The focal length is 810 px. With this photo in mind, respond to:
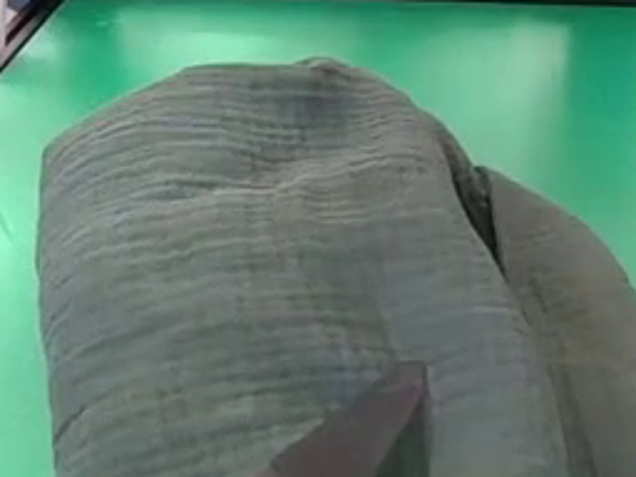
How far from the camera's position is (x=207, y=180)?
0.280m

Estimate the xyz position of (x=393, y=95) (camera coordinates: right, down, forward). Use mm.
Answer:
(29, -54, 309)

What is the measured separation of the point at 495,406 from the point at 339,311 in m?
0.054

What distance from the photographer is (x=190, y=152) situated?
0.287 m

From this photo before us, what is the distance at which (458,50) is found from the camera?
1.519 feet

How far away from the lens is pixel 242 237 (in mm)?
255

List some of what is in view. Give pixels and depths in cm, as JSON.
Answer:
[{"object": "dark olive garment", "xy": [296, 301], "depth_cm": 24.0}]

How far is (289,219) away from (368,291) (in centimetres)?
3.6

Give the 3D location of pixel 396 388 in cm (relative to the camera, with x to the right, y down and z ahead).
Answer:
(0.9, 1.8, 9.5)

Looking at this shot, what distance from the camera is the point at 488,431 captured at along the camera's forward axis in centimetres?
20.7

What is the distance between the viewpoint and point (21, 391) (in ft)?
1.074

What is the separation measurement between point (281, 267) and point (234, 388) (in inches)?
1.56

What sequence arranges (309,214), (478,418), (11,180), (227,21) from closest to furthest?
(478,418) < (309,214) < (11,180) < (227,21)

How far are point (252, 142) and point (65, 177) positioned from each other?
0.216 feet

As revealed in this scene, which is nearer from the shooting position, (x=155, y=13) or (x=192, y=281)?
(x=192, y=281)

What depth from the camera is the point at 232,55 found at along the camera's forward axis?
487mm

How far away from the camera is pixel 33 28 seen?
21.03 inches

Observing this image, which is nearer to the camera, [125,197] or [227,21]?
[125,197]
